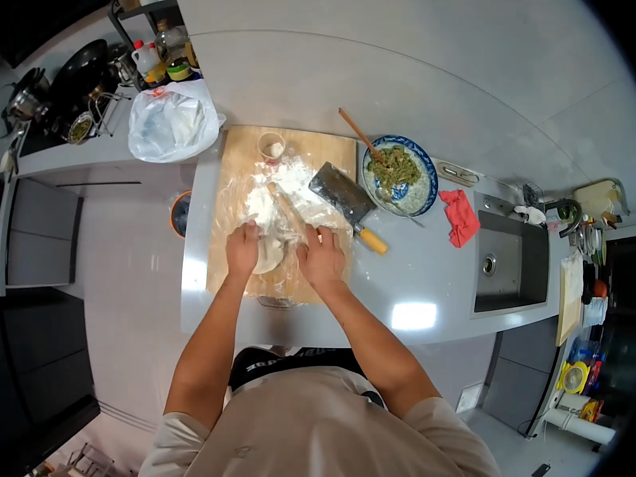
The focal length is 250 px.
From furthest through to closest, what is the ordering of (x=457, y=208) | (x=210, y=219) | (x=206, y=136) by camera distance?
(x=457, y=208) → (x=210, y=219) → (x=206, y=136)

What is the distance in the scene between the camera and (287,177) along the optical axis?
614 mm

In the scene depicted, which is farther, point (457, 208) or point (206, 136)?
point (457, 208)

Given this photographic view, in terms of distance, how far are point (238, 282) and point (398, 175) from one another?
0.506 meters

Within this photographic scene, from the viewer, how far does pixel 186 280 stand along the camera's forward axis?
567 mm

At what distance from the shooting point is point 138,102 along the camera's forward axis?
49.4 centimetres

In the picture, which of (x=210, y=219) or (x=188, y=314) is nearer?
(x=188, y=314)

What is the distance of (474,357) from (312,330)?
197.9cm

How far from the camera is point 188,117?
51.5 centimetres

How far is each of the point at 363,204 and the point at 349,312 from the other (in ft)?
0.972

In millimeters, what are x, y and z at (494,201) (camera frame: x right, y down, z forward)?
(686, -144, 756)

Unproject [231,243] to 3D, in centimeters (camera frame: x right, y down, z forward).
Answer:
(-18.6, 1.0, 50.2)

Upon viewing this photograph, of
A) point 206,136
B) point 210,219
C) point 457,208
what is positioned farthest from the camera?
point 457,208

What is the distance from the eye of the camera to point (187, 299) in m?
0.554

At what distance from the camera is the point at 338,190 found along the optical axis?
2.058 ft

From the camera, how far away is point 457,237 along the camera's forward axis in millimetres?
691

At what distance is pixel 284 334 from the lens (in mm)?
614

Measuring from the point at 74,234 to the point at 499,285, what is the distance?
106.97 inches

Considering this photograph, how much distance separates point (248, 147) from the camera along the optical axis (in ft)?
1.978

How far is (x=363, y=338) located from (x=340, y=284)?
4.89 inches

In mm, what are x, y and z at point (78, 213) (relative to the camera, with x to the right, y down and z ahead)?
(-1695, -188, 1099)

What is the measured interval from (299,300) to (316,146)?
41.2cm
